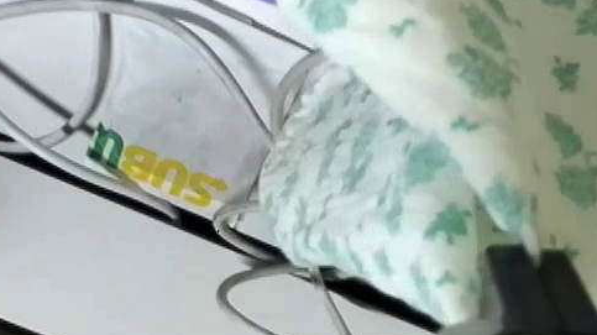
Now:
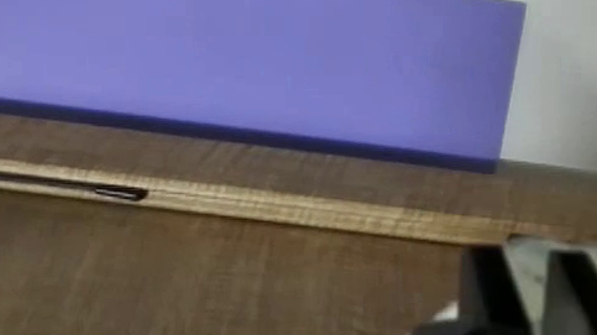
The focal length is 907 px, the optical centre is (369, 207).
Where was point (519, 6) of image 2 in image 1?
out of view
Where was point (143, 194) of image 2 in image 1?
out of view
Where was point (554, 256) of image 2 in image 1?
on the gripper
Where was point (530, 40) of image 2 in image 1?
out of view
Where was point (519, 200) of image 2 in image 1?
out of view
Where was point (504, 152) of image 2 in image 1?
out of view
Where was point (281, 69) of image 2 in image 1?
out of view
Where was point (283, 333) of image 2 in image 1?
out of view
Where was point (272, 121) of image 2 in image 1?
out of view
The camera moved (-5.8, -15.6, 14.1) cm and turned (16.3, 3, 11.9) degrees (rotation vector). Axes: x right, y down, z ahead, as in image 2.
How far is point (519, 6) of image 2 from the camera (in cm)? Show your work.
Same point in image 1: out of view, so can't triangulate
Depth by eye: about 40.9 cm
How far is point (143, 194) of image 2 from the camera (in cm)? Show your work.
Same point in image 1: out of view, so can't triangulate
Depth by eye: about 38.0 cm
